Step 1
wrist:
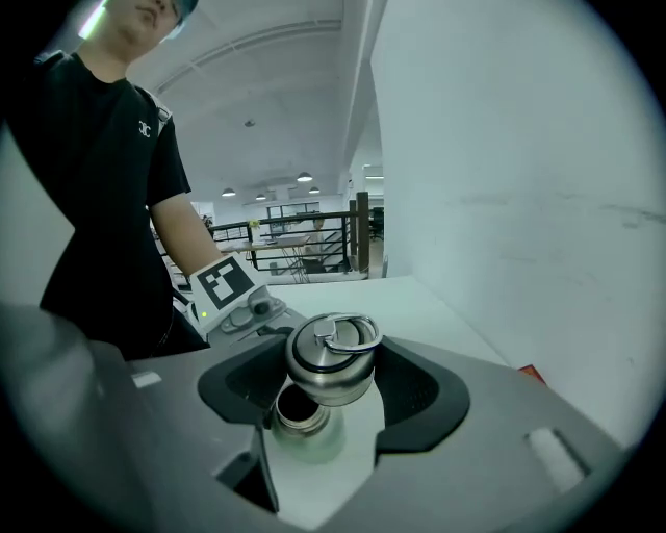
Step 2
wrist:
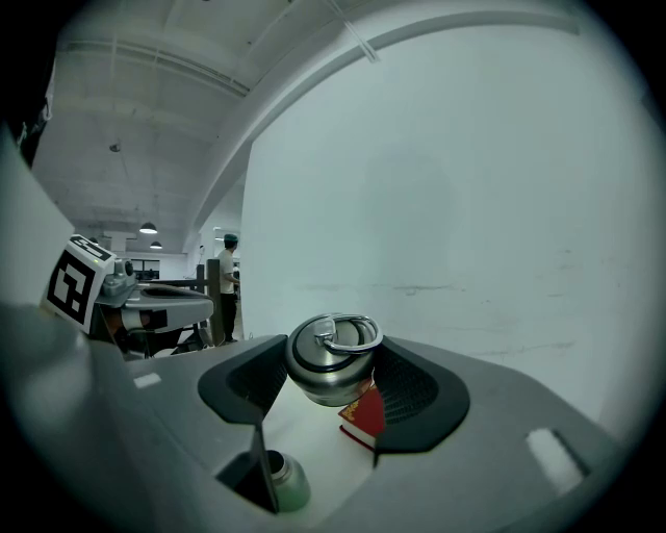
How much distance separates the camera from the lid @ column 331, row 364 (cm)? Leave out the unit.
7.5
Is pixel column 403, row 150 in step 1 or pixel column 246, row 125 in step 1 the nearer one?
pixel column 403, row 150 in step 1
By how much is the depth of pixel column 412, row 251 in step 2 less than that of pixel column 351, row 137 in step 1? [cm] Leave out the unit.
169.8
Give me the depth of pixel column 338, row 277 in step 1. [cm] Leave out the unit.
243.4
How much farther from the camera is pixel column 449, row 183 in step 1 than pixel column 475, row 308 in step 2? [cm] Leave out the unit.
7.9
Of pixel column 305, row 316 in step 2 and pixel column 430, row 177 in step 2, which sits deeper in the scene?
pixel column 305, row 316 in step 2
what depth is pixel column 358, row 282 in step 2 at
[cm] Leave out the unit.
42.1
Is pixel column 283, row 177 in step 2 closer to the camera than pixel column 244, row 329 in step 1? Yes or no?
no
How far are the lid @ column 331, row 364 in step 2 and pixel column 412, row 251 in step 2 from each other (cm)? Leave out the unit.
33.0
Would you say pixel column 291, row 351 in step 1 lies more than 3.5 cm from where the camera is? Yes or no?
yes
